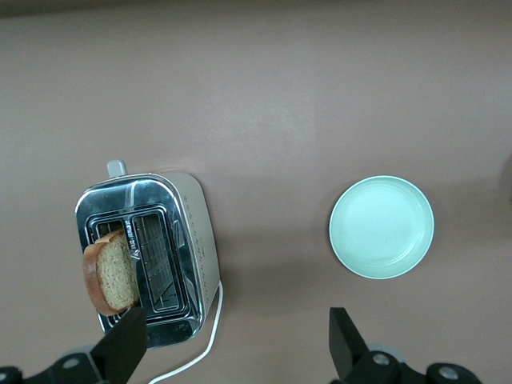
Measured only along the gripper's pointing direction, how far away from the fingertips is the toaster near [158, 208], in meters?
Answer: Roughly 0.262 meters.
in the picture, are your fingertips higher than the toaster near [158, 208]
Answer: No.
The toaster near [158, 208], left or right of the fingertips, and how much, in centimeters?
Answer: Left 12.7 centimeters.
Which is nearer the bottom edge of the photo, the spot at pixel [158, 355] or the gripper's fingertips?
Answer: The spot at pixel [158, 355].
